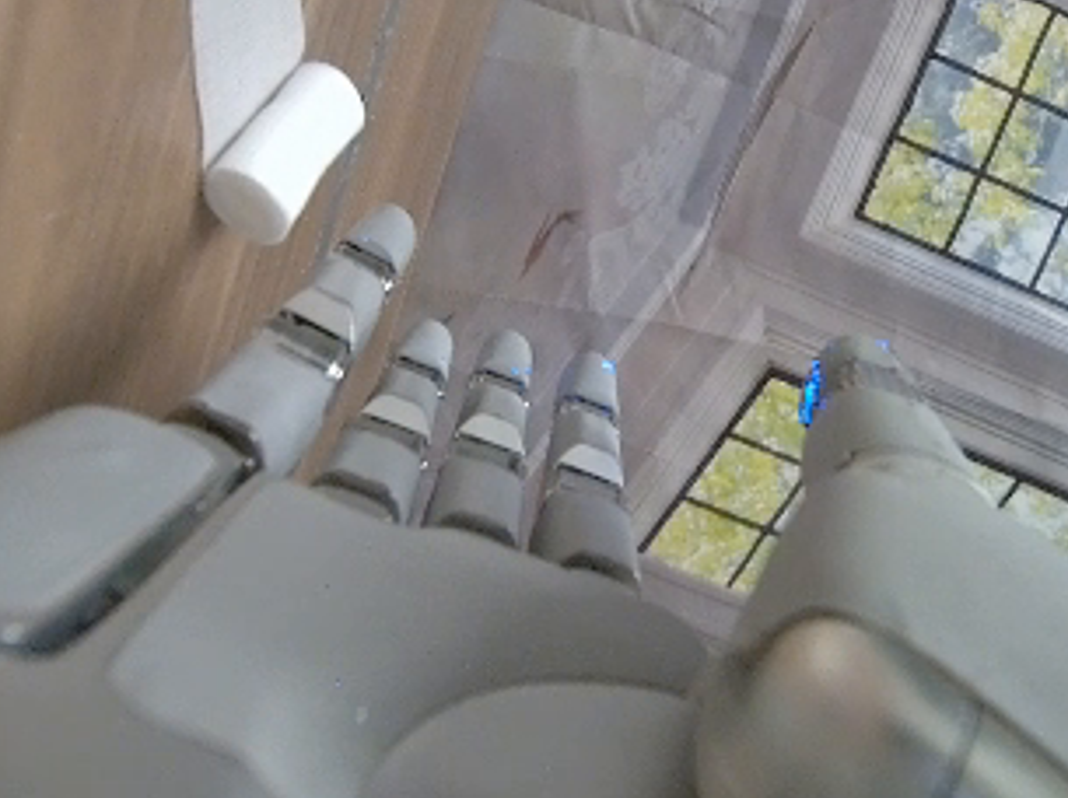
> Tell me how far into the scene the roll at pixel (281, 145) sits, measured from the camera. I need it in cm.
20.4 centimeters
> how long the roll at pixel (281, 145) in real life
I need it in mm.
56 millimeters
